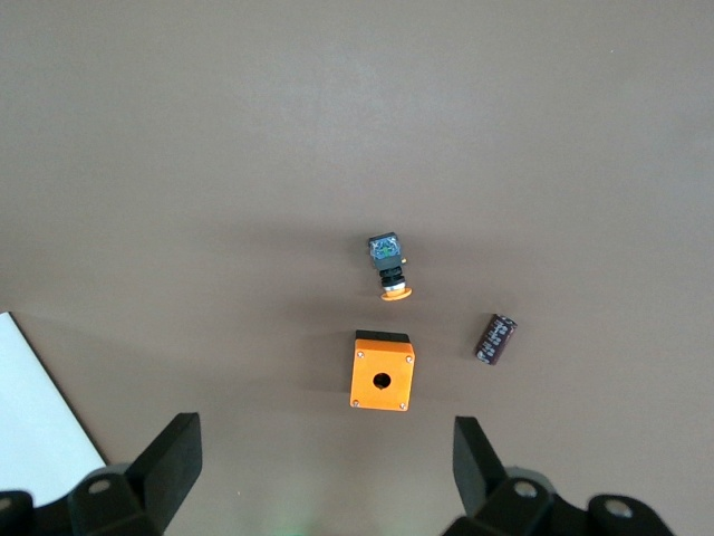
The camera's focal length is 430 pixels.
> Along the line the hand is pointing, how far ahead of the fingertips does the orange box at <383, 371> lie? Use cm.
Estimated 34.7 centimeters.
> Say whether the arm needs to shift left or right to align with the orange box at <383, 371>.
Right.
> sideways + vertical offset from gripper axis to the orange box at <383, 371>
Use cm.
The gripper should go 4.2 centimeters right and 10.3 centimeters down.
